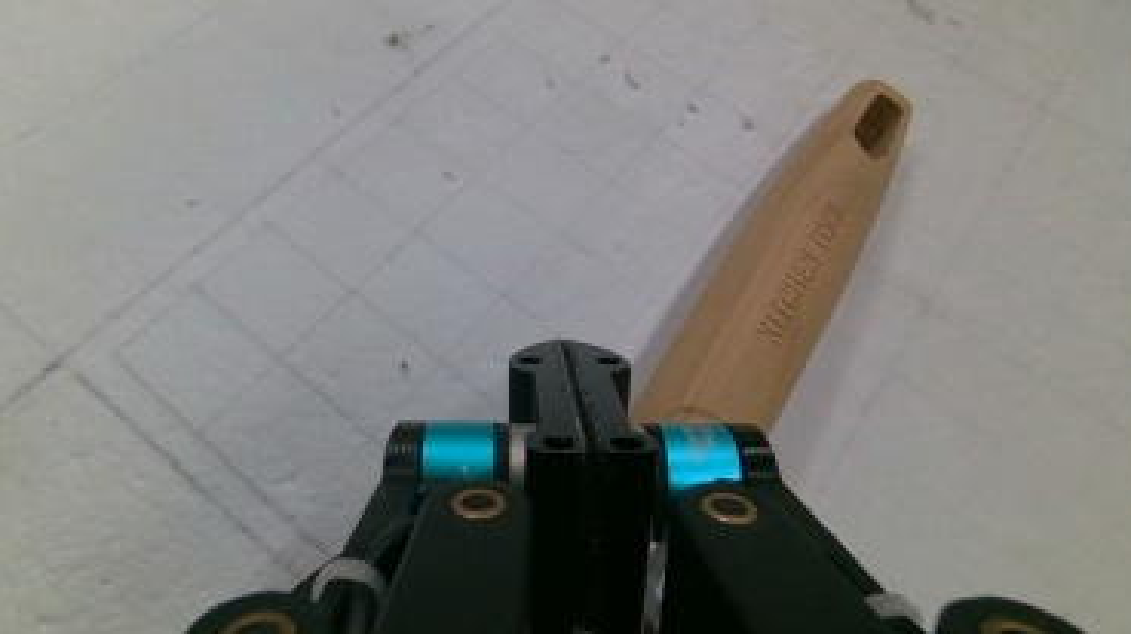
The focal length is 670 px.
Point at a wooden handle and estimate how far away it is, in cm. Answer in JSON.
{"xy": [746, 341], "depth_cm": 11.1}
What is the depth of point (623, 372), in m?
0.093
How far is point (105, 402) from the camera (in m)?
0.115
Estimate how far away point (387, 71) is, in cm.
15.6
